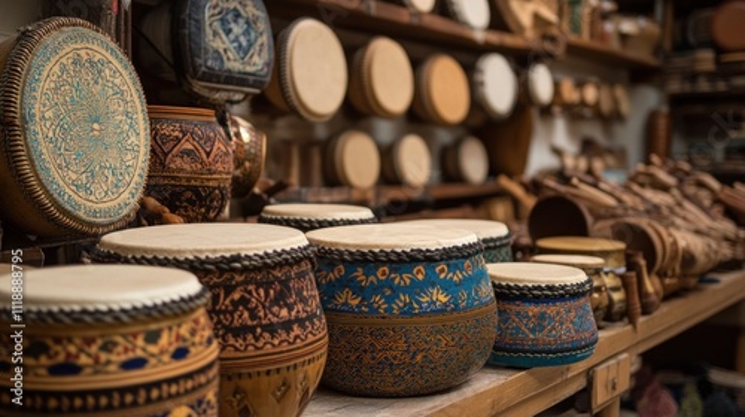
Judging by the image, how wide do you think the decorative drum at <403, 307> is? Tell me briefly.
Around 0.30 meters across.

